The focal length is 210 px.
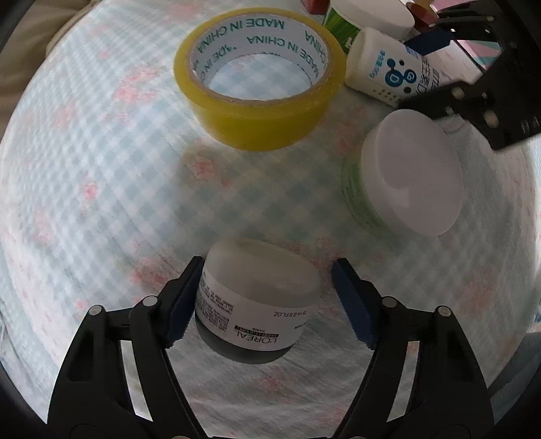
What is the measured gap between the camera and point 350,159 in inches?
4.06

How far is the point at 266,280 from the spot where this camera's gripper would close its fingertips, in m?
0.051

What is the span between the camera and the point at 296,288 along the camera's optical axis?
0.265 feet

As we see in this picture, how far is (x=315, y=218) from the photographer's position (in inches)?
4.14

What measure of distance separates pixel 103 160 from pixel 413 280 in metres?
0.218

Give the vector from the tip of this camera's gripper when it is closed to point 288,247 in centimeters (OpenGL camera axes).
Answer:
(1.0, 1.5, 2.7)

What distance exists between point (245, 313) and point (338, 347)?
0.228 ft

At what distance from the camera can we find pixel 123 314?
6.2cm

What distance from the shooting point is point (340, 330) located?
0.328 feet

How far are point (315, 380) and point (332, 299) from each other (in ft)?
0.198

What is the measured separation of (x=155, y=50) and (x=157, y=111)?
6.9 centimetres

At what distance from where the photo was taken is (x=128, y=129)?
108mm

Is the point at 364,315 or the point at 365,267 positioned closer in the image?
the point at 364,315

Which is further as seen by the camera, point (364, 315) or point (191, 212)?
point (191, 212)

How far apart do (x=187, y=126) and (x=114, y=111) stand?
0.070m

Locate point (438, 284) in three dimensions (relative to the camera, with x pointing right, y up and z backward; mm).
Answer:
(117, -53, -102)

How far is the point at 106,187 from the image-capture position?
10.4 centimetres

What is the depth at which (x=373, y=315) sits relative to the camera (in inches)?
2.59

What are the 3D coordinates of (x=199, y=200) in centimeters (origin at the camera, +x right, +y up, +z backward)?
(-3.7, 0.4, -10.5)

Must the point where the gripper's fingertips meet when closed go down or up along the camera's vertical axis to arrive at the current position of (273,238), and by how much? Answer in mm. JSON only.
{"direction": "up", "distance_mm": 20}

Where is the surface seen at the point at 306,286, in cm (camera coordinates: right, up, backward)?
(1.5, -3.3, -8.2)

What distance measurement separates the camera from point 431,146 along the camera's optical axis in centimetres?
7.5

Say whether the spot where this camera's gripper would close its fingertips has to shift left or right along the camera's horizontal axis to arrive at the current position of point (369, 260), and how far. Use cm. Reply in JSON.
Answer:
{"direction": "right", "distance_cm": 5.5}

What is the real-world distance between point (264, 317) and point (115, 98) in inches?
6.91
